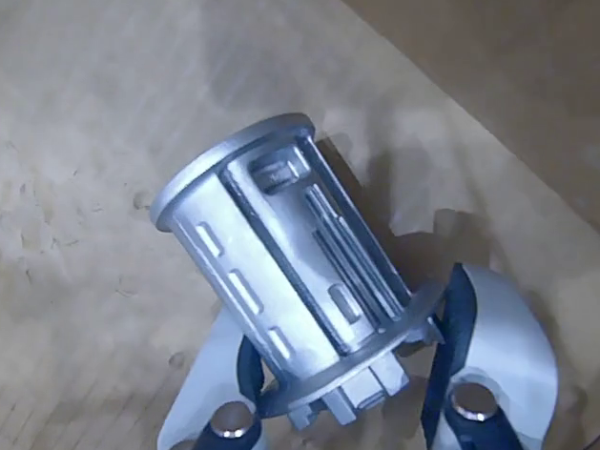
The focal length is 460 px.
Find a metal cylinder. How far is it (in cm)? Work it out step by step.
Position in the image: (266, 220)
Edges: (217, 145), (383, 399)
Apparent size = √((383 − 217)² + (399 − 145)²) = 303 px
Real size ≈ 5.9 cm
Distance from the camera = focal length × real size / apparent size = 460 × 5.9 / 303 = 9.0 cm
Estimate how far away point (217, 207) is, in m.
0.088
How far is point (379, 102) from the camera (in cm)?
13.0
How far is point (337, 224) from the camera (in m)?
0.099
